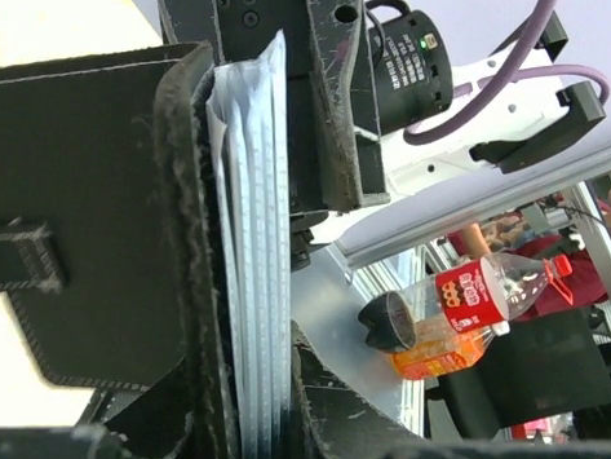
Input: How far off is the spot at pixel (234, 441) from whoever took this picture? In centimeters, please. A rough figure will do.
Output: Around 7 cm.
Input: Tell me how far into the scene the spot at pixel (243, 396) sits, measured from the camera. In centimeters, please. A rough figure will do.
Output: Maybe 7 cm.
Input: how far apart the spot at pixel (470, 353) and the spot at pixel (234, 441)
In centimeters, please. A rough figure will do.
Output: roughly 96 cm
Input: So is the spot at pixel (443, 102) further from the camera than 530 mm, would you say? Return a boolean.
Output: False
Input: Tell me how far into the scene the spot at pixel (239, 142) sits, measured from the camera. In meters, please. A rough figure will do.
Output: About 0.07 m.
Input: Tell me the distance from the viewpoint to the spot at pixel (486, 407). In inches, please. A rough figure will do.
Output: 108 in, roughly.
